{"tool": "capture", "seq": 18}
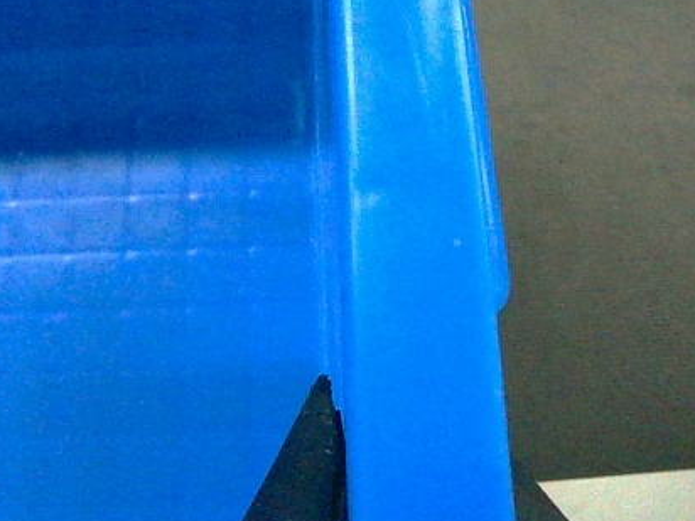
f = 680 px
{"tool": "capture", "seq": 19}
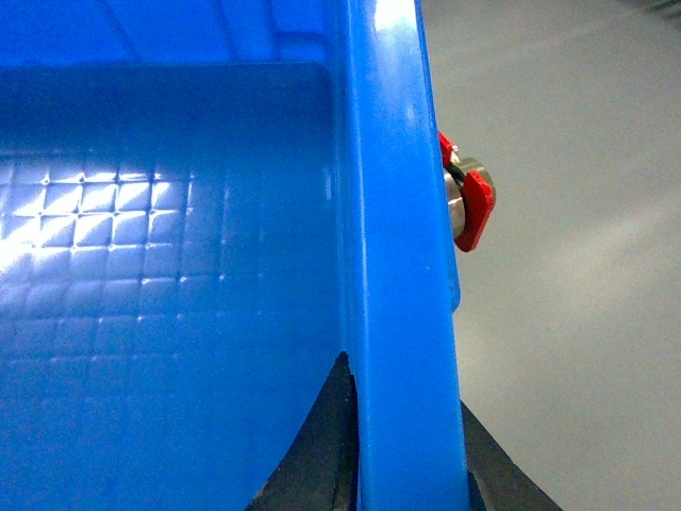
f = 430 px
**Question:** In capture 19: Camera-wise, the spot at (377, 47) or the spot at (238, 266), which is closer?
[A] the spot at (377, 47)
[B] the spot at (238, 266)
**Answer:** [A] the spot at (377, 47)

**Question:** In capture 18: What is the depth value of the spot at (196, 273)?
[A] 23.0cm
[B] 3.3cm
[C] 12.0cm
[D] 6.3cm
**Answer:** [A] 23.0cm

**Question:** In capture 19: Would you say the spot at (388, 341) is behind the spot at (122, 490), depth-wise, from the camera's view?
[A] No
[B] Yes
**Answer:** [A] No

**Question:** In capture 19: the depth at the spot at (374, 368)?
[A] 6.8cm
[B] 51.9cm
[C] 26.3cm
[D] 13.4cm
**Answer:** [A] 6.8cm

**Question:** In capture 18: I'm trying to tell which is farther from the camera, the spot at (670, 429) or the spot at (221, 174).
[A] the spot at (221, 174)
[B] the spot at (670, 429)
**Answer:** [B] the spot at (670, 429)

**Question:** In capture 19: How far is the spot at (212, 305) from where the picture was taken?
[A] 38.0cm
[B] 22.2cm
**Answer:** [B] 22.2cm

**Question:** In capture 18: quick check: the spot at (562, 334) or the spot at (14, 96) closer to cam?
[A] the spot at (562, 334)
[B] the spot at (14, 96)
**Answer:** [B] the spot at (14, 96)

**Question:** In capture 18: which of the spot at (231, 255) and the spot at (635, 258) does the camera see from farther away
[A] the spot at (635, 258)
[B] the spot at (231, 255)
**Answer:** [A] the spot at (635, 258)

